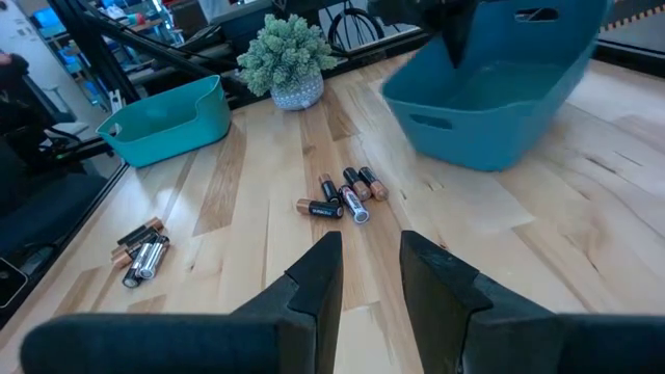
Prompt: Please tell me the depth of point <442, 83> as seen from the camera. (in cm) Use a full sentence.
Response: The camera sees point <442, 83> at a depth of 40.3 cm.

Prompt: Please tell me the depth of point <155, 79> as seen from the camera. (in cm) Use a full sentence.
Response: The camera sees point <155, 79> at a depth of 83.3 cm.

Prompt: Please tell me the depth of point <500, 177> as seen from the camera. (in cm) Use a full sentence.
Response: The camera sees point <500, 177> at a depth of 30.7 cm.

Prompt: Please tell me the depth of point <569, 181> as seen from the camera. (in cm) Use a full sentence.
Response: The camera sees point <569, 181> at a depth of 27.9 cm.

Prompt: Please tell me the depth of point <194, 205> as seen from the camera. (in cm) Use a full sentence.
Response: The camera sees point <194, 205> at a depth of 42.6 cm.

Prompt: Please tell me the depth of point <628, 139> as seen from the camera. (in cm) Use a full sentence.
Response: The camera sees point <628, 139> at a depth of 30.0 cm.

